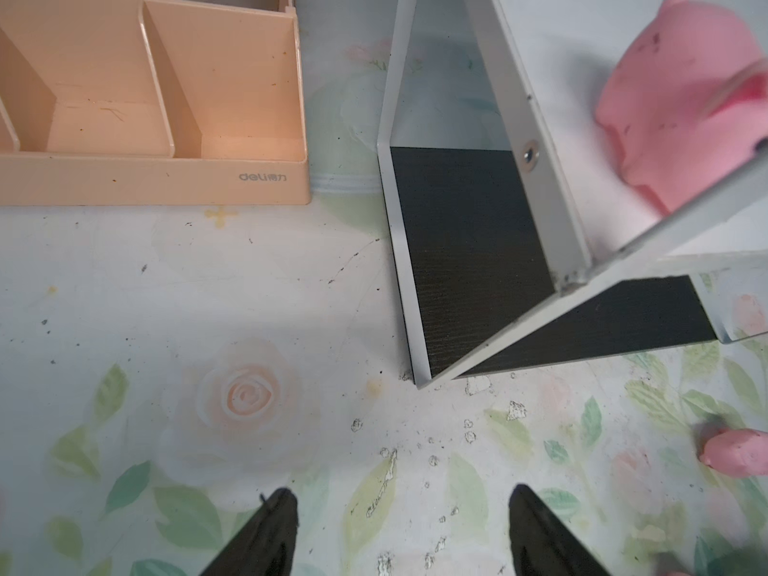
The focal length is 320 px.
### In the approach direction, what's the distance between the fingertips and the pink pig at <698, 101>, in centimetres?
1.6

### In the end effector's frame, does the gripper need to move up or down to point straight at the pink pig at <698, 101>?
up

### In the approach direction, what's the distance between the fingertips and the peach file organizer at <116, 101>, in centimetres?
19.1

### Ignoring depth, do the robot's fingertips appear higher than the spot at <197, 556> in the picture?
yes

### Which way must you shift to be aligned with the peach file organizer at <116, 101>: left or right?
left

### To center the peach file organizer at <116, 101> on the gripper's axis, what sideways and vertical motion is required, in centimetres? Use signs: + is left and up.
[19.2, 10.7]

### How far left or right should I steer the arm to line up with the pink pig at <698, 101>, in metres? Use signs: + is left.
-0.062

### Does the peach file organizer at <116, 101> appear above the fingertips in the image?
yes

